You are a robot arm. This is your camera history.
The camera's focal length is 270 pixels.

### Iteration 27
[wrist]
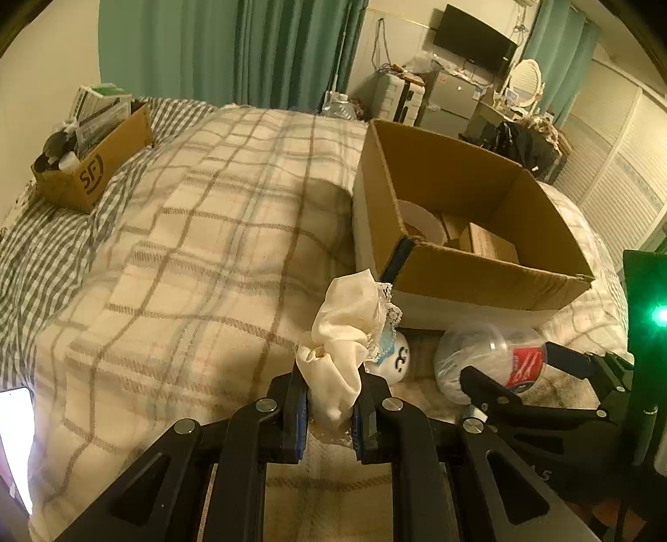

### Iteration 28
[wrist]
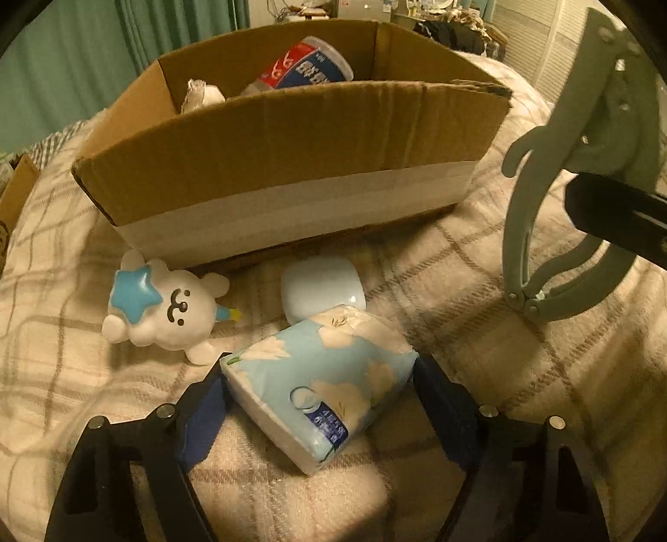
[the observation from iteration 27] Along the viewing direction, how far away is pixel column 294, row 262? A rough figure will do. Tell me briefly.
Estimated at 21 cm.
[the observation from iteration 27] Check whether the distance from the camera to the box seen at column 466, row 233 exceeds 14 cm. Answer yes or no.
yes
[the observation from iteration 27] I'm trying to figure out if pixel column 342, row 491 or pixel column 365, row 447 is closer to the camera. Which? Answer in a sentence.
The closer one is pixel column 365, row 447.
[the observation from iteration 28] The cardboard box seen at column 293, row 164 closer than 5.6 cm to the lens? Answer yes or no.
no
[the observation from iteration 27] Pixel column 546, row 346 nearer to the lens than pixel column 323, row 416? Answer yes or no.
no
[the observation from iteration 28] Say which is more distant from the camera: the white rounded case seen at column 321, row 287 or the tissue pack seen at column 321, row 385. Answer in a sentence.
The white rounded case is farther.
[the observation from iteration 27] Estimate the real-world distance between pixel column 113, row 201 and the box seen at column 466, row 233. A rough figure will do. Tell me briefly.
Approximately 44 cm.
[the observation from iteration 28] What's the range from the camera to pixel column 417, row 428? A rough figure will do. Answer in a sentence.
I'd say 9 cm.
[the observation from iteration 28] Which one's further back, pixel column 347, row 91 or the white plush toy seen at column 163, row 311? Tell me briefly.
Probably the white plush toy seen at column 163, row 311.
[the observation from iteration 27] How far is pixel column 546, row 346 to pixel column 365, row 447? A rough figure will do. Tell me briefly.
About 21 cm, straight-line.
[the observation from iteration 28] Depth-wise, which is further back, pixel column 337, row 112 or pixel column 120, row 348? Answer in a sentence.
I think pixel column 120, row 348.
